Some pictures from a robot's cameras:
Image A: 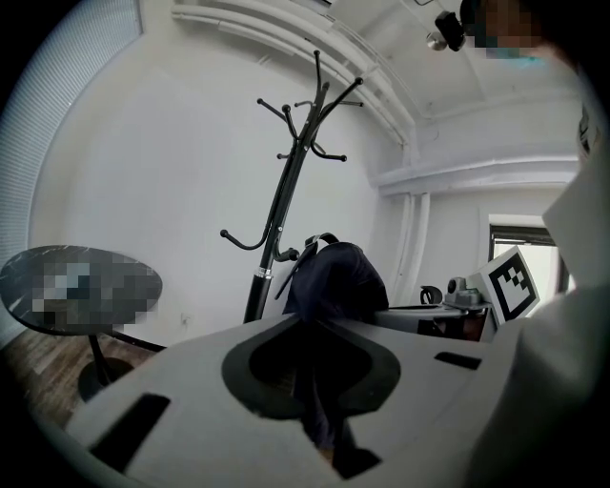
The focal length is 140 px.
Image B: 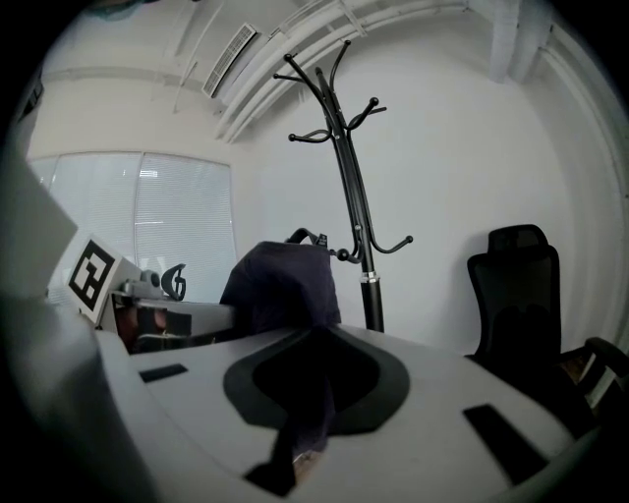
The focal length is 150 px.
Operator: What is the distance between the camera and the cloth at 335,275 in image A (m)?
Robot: Roughly 0.120m.
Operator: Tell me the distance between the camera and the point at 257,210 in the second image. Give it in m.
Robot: Roughly 1.725m.
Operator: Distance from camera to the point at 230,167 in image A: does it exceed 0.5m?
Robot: Yep.
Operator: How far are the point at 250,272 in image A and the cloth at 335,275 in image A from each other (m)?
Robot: Roughly 0.948m.
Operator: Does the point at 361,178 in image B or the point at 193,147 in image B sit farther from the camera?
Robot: The point at 193,147 in image B.
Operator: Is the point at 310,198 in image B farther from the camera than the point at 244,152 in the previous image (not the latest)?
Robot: Yep.
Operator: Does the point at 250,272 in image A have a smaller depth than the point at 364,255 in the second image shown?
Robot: Nope.
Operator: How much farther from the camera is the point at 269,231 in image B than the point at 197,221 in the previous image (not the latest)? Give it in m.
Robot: 0.834m.
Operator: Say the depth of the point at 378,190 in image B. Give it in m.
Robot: Roughly 0.884m.
